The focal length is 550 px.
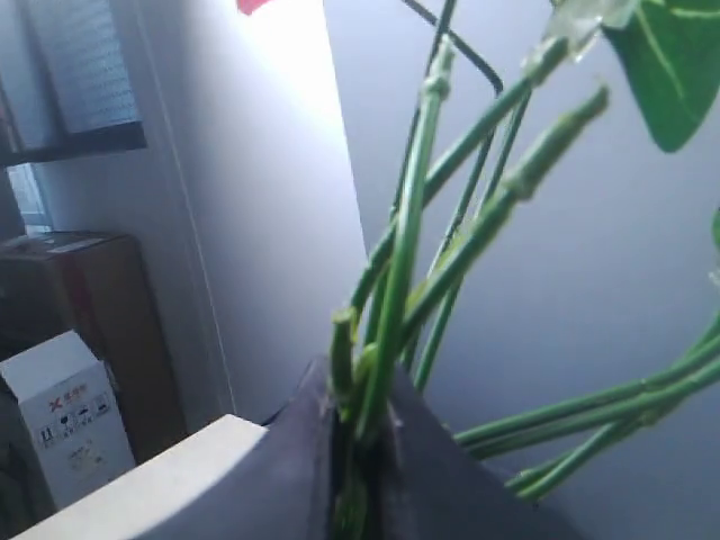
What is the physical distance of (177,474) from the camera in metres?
0.733

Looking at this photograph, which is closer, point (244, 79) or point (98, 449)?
point (244, 79)

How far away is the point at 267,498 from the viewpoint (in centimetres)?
6.7

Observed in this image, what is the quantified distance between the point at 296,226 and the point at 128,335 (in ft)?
2.868

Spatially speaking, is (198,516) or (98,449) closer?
(198,516)

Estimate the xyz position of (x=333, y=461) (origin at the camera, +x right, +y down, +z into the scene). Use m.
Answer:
(-0.004, 0.031, 0.079)

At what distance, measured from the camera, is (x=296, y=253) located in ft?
3.829

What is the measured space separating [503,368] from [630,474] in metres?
0.206

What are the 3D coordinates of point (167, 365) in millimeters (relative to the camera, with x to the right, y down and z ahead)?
(-618, 385, 1798)

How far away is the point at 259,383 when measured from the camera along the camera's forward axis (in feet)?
4.631

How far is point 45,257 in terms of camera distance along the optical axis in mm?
1596

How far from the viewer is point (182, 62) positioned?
4.103ft

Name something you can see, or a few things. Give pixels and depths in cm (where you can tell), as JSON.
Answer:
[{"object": "red flower", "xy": [407, 259]}, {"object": "cardboard box", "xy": [60, 432], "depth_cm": 144.3}, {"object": "green leaf", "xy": [674, 70]}]

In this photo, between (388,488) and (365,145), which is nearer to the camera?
(388,488)

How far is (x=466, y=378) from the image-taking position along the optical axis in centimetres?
86.8

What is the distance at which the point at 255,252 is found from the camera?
4.157 ft

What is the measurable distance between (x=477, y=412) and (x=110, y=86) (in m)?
1.256

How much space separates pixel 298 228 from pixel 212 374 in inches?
26.00
